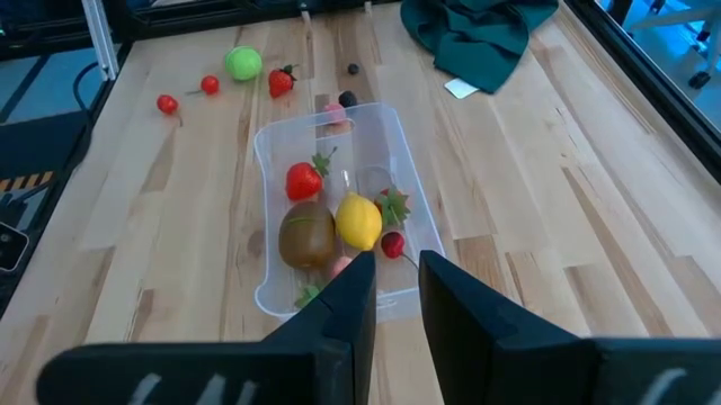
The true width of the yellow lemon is 4.5 centimeters.
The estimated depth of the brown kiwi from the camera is 33.3 centimeters.
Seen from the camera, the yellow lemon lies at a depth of 34.1 centimeters.
